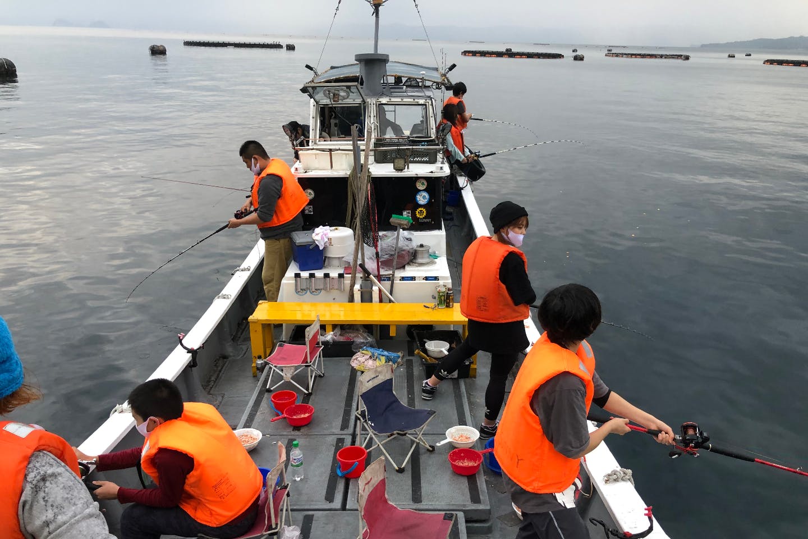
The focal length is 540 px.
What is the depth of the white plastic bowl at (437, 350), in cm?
580.1
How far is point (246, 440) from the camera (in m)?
4.44
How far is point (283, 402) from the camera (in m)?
4.89
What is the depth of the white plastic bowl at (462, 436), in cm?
443.8
